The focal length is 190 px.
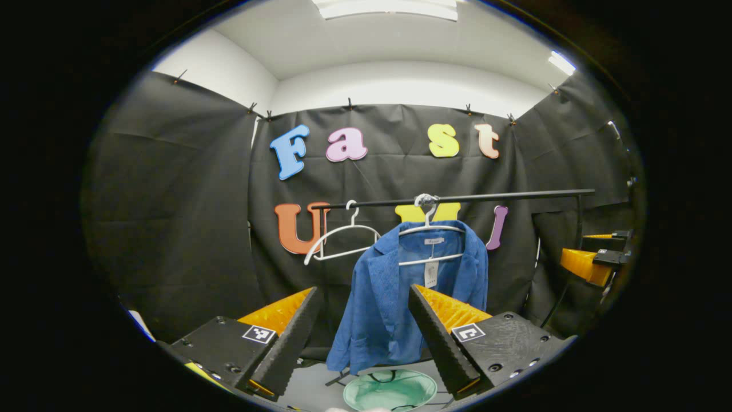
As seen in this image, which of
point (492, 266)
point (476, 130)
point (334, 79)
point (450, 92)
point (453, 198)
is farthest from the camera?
point (334, 79)

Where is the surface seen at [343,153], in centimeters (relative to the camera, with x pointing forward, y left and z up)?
(90.4, 11.6, 33.2)

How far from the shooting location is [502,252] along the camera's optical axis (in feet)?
2.413

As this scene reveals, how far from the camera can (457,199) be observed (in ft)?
1.267

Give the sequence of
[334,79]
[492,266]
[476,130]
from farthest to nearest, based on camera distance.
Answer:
[334,79] > [476,130] > [492,266]

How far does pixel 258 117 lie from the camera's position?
3.073 ft

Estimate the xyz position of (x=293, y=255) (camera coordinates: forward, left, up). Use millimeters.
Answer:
(862, 374, -270)

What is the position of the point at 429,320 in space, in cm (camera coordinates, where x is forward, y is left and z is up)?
(9.0, -4.0, -7.9)

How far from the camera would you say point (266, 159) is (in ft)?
2.967

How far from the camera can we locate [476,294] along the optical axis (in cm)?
37.3

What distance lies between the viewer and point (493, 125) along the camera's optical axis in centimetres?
84.1

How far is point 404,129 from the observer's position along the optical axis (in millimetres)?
913

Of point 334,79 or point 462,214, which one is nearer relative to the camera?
point 462,214

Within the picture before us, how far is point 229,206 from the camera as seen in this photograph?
0.720 m

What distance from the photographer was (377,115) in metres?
0.926

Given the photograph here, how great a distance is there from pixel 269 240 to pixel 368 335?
2.384ft

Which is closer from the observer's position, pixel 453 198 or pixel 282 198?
pixel 453 198

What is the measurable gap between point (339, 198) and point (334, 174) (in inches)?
5.69

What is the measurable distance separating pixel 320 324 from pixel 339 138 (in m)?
1.153

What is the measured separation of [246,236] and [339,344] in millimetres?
735

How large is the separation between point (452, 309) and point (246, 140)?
46.45 inches

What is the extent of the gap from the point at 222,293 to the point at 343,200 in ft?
2.662
